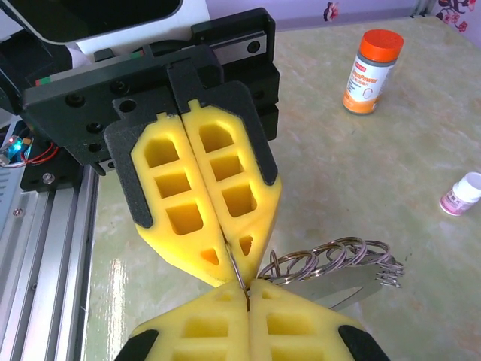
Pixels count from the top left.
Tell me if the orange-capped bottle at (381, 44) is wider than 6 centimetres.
no
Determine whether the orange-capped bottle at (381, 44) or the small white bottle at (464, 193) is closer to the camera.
Of the small white bottle at (464, 193) and the orange-capped bottle at (381, 44), the one nearer the lens is the small white bottle.
